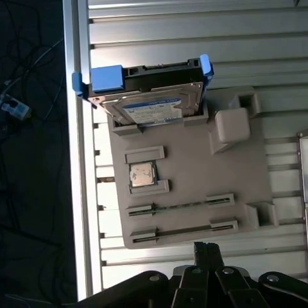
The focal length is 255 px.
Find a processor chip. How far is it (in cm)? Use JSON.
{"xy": [142, 174], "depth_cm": 35.1}
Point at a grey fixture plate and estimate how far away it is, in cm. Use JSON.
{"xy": [190, 174], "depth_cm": 36.1}
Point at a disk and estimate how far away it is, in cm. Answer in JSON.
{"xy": [147, 96], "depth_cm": 23.1}
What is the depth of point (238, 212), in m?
0.360
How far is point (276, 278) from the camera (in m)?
0.105
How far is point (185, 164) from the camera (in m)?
0.361
